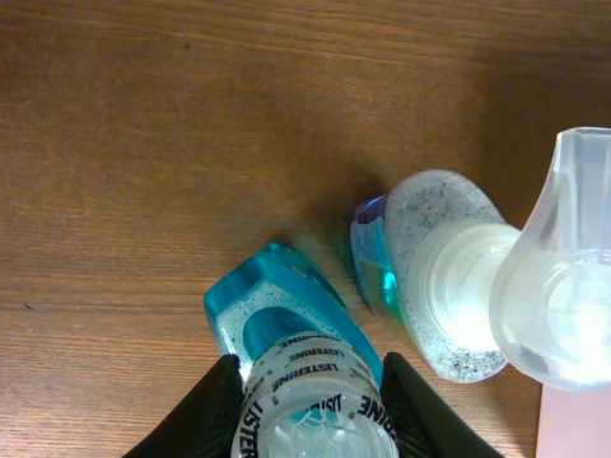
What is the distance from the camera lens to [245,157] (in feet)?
0.819

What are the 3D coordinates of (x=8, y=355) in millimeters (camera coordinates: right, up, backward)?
(-173, -74, -243)

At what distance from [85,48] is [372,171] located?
185 millimetres

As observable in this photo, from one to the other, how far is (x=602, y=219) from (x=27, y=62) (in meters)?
0.293

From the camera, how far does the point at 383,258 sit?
160 millimetres

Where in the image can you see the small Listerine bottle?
[278,318]

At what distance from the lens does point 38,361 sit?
24.4 centimetres

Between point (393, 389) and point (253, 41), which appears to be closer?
point (393, 389)

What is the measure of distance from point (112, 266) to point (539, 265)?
229 millimetres

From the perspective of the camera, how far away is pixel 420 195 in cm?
15.2

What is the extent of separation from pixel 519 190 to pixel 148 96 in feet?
0.773

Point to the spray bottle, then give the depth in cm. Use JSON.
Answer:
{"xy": [456, 279], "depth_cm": 12.1}

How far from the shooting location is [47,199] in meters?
0.245

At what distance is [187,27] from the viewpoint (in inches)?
9.81

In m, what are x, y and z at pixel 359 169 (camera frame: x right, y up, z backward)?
(0.033, 0.036, -0.252)

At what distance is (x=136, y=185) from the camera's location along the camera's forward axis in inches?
9.72

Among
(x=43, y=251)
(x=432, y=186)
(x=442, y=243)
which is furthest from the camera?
(x=43, y=251)

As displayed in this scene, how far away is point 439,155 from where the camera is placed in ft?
0.835

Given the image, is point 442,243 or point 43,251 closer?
point 442,243
